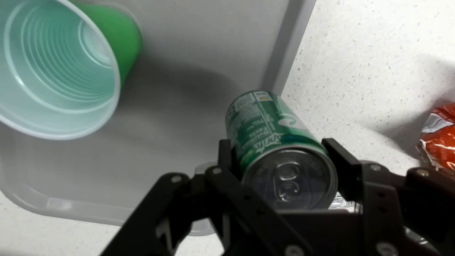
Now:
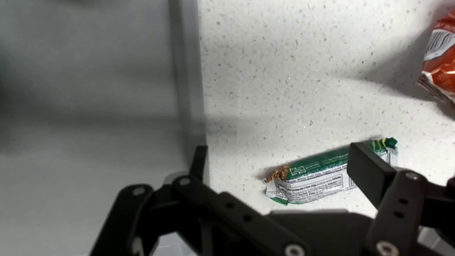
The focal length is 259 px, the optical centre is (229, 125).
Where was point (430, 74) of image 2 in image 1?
[425, 142]
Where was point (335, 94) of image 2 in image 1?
[356, 136]
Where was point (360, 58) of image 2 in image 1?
[380, 117]
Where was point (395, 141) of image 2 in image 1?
hidden
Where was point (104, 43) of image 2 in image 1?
[219, 60]
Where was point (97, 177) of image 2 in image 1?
[167, 150]
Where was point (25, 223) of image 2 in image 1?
[94, 172]
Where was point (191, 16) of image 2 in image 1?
[288, 63]
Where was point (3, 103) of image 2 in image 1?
[129, 79]
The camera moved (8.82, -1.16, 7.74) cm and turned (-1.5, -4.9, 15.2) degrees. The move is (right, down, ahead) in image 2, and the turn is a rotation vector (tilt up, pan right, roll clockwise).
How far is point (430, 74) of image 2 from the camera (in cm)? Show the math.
Match in image 1: (425, 142)
Lens distortion: small
Corrected for the turn = (425, 142) rotated by (1.5, 4.9, -15.2) degrees = (459, 77)
Disparity in x = 459 - 430 = 29 px
Pixels from centre = 459 - 229 = 230 px
Depth = (focal length · move right - pixels from centre · move ahead) / disparity = (259 · 8.82 - 230 · 7.74) / 29 = (2284.38 - 1780.2) / 29 = 504.18 / 29 = 17.4 cm
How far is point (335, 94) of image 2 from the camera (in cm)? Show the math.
Match in image 1: (356, 136)
Lens distortion: small
Corrected for the turn = (356, 136) rotated by (1.5, 4.9, -15.2) degrees = (382, 91)
Disparity in x = 382 - 335 = 47 px
Pixels from centre = 382 - 229 = 153 px
Depth = (focal length · move right - pixels from centre · move ahead) / disparity = (259 · 8.82 - 153 · 7.74) / 47 = (2284.38 - 1184.22) / 47 = 1100.16 / 47 = 23.4 cm
